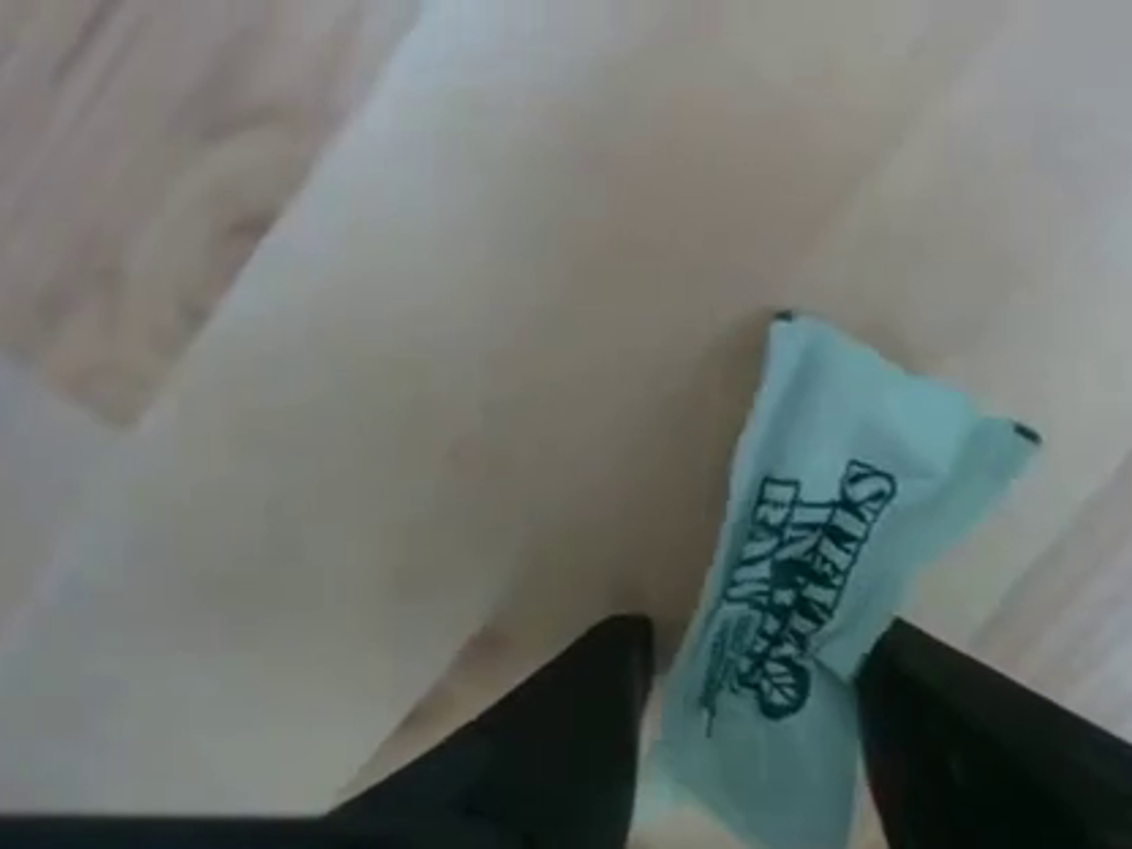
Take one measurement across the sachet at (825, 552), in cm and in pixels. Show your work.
Physical size ≈ 5.1 cm
Edges: (706, 805), (911, 373)
Size in pixels = √((911 - 706)² + (805 - 373)²) = 478 px
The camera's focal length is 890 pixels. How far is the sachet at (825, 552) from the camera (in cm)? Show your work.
Depth = focal length · physical size / size in pixels = 890 · 5.1 / 478 = 9.5 cm
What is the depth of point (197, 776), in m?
0.10
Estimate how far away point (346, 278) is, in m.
0.09
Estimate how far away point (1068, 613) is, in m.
0.11
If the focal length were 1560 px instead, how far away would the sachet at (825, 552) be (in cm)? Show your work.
Depth = focal length · physical size / size in pixels = 1560 · 5.1 / 478 = 16.6 cm
